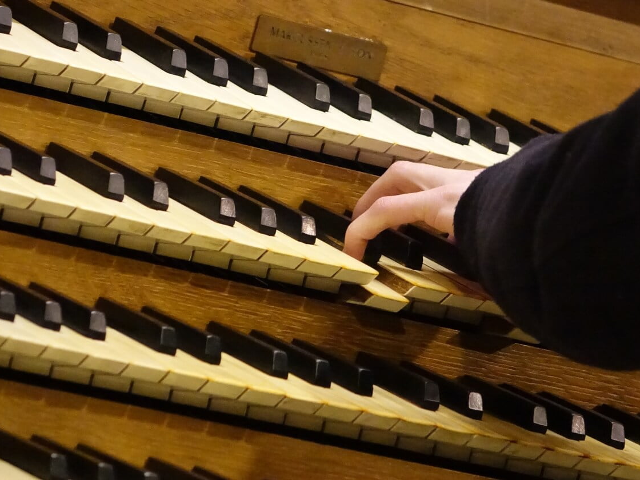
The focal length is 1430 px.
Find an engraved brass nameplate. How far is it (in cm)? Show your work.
Pixel: (319, 48)
Endpoints: (255, 31), (383, 63)
Size in pixels = sqrt((383 - 255)^2 + (63 - 31)^2) = 132 px
Real size: about 7.8 cm
Depth = focal length * real size / size in pixels = 1430 * 7.8 / 132 = 84.5 cm
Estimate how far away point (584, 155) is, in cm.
62.0
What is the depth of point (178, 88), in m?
0.770
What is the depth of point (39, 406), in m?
0.776
